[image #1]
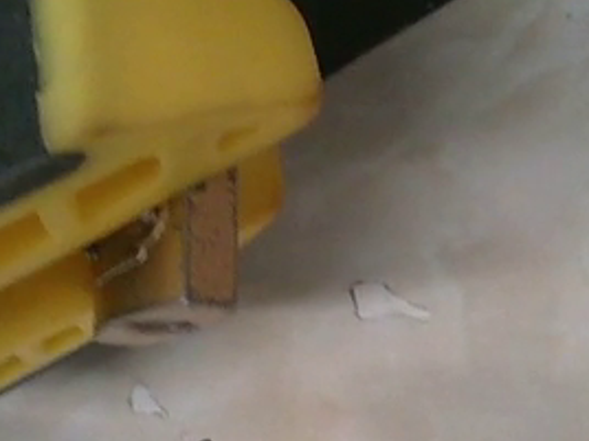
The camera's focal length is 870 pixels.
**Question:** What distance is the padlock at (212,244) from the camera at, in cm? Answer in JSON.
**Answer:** {"answer_cm": 10.7}

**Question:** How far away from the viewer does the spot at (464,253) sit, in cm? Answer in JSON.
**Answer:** {"answer_cm": 14.3}

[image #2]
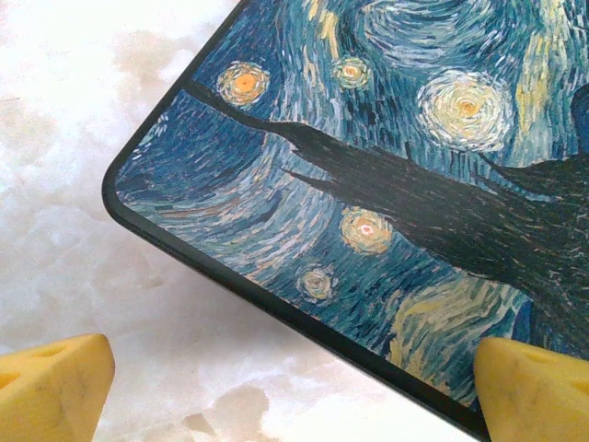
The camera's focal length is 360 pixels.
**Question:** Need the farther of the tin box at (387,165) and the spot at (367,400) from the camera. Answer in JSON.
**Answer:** {"answer": "spot at (367,400)"}

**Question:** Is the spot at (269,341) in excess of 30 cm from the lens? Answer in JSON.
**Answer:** {"answer": false}

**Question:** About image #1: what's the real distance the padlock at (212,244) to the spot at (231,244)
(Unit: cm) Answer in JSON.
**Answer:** {"answer_cm": 0.3}

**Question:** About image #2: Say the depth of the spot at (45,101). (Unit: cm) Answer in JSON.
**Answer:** {"answer_cm": 21.9}

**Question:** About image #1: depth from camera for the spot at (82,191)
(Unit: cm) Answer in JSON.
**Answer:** {"answer_cm": 9.2}

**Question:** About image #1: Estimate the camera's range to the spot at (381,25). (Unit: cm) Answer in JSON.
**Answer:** {"answer_cm": 17.8}

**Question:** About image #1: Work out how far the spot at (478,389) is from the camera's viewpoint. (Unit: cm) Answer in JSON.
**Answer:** {"answer_cm": 13.0}

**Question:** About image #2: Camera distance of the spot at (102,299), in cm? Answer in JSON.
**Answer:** {"answer_cm": 18.5}

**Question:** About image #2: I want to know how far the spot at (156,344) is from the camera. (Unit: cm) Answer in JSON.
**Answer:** {"answer_cm": 17.8}

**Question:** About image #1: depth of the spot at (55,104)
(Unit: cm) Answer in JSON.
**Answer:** {"answer_cm": 8.0}

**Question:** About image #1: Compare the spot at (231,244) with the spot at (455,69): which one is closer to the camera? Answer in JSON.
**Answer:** {"answer": "spot at (231,244)"}

